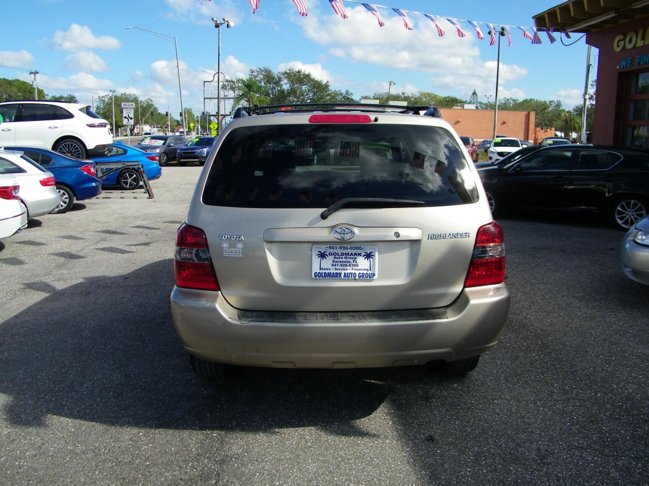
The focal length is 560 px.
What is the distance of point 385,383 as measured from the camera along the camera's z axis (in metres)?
3.84

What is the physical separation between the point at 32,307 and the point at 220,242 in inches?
138

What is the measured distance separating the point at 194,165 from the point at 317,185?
3001 centimetres

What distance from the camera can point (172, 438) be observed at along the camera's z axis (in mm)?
3135

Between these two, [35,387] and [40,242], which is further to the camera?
[40,242]

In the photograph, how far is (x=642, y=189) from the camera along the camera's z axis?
9589mm

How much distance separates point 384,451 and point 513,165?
907 centimetres

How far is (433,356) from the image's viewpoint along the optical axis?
3.09 metres

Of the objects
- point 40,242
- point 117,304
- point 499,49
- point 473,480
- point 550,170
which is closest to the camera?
point 473,480

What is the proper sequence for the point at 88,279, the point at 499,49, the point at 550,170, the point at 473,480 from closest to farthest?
the point at 473,480 → the point at 88,279 → the point at 550,170 → the point at 499,49

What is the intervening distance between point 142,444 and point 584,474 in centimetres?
230

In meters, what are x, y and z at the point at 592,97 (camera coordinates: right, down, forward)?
(29.69, -16.20, 62.65)

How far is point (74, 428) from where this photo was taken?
326 centimetres

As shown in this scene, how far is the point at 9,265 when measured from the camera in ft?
24.1

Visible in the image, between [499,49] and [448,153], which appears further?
[499,49]

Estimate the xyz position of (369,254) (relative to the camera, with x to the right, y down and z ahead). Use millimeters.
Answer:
(241, 60, 3020)

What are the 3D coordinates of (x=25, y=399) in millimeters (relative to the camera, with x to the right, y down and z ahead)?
(-1927, 1008, 3634)

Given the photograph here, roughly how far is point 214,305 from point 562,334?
3.15 m

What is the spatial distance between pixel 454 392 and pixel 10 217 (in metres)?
6.68

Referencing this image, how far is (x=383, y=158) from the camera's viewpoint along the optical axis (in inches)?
125

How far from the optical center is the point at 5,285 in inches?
252

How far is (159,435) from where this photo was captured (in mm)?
3172

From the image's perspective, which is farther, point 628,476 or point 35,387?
point 35,387
